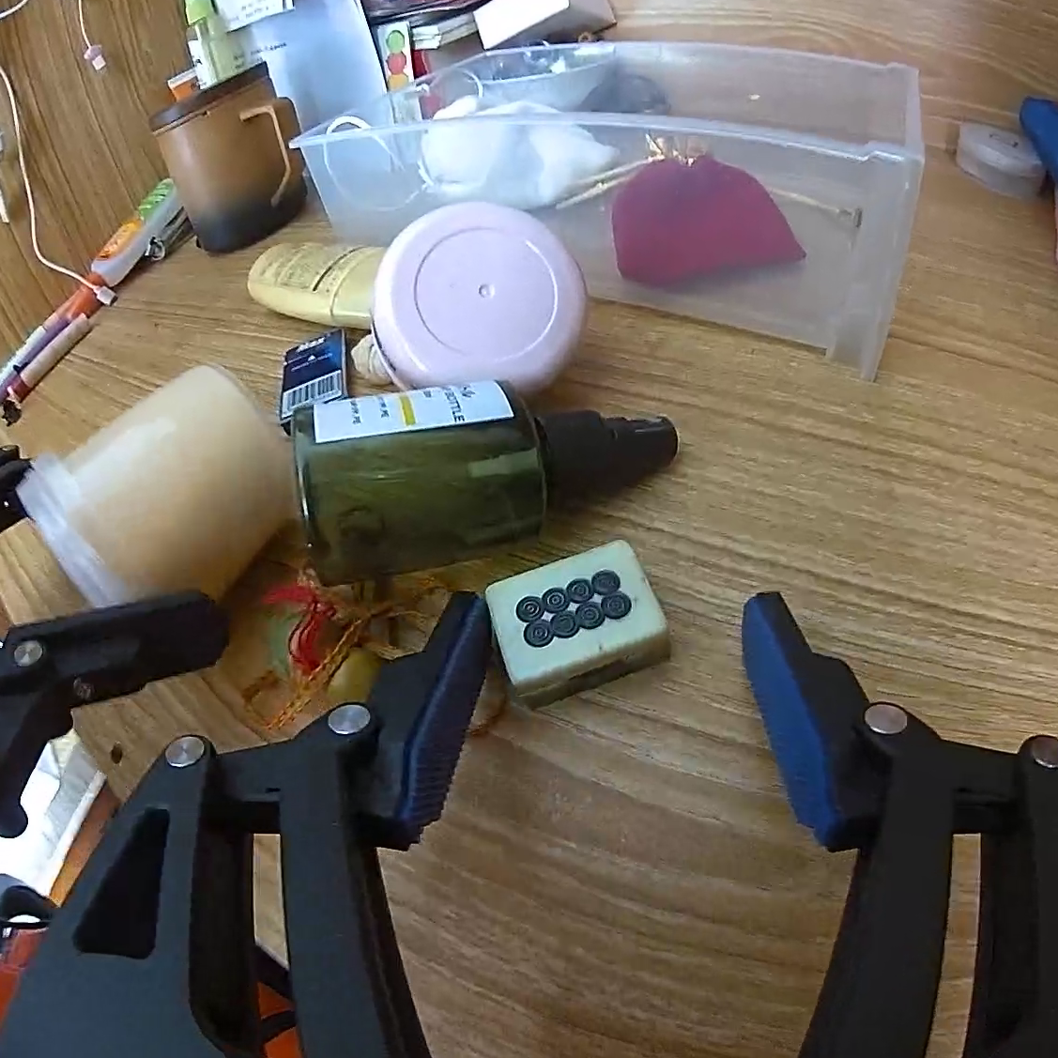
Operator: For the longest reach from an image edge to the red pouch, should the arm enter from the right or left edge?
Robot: Left
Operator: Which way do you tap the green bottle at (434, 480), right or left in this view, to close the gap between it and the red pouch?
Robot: Right
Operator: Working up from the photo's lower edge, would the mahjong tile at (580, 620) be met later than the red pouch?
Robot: No
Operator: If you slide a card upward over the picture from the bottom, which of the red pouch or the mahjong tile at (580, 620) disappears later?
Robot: The red pouch
